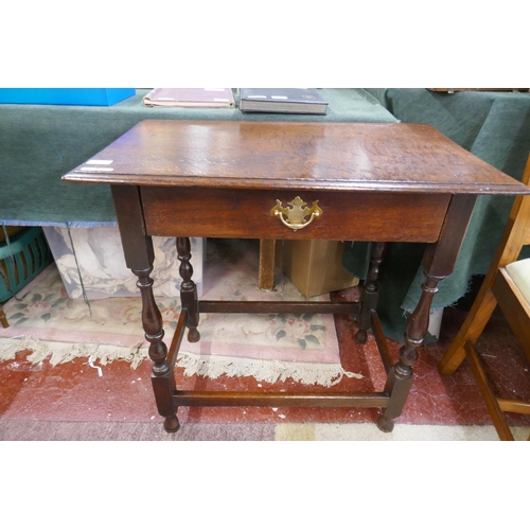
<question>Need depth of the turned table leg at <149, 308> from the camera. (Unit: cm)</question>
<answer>117</answer>
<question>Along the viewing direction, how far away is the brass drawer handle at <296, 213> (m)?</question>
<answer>1.02</answer>
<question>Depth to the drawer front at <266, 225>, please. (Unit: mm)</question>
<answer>1048</answer>
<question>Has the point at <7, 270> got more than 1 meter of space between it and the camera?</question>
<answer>Yep</answer>
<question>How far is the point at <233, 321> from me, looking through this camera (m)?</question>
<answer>1.70</answer>
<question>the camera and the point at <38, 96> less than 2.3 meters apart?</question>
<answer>Yep</answer>
